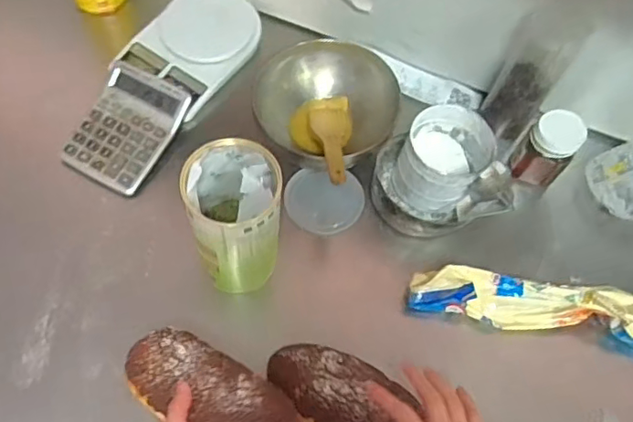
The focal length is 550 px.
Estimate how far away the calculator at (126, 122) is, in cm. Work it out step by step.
Edge pixels: (161, 78), (96, 183)
True size: about 19.2 cm
Apparent size = sqrt((161 - 96)^2 + (183 - 78)^2) = 123 px
Distance = focal length * true size / apparent size = 550 * 19.2 / 123 = 85.9 cm
